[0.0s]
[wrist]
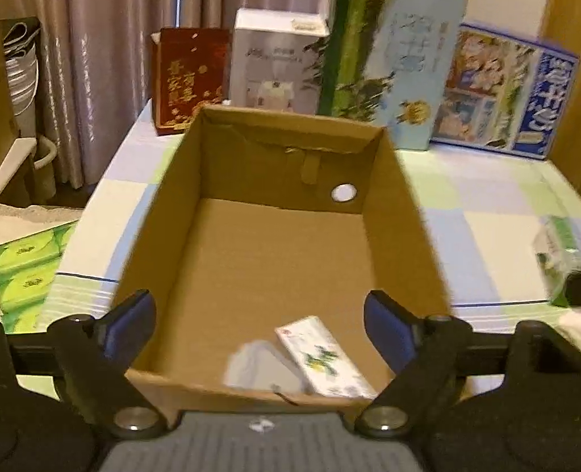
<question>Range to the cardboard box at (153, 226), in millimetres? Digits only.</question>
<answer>311</answer>
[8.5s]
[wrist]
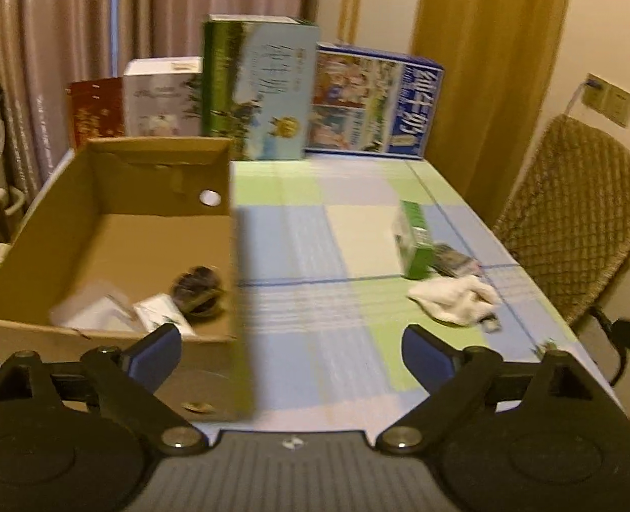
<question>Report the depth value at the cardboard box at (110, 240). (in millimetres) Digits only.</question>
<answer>477</answer>
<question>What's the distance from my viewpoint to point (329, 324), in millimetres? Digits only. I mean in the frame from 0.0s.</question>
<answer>404</answer>
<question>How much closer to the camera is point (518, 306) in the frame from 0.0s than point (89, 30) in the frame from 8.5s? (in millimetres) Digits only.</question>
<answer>664</answer>
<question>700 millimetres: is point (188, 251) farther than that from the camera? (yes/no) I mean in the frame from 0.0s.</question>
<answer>No.</answer>
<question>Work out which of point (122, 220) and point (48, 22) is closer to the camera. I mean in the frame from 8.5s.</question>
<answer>point (122, 220)</answer>
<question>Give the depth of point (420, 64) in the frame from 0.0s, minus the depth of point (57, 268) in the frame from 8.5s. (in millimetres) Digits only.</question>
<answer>225</answer>
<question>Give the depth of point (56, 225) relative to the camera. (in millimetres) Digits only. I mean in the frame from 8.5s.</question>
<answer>359</answer>
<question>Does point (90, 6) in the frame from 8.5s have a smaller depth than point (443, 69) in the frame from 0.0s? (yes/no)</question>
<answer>No.</answer>
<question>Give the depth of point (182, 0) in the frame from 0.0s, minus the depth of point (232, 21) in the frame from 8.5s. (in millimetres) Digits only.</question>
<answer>753</answer>
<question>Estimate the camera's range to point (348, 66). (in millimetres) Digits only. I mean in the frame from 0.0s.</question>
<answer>586</answer>
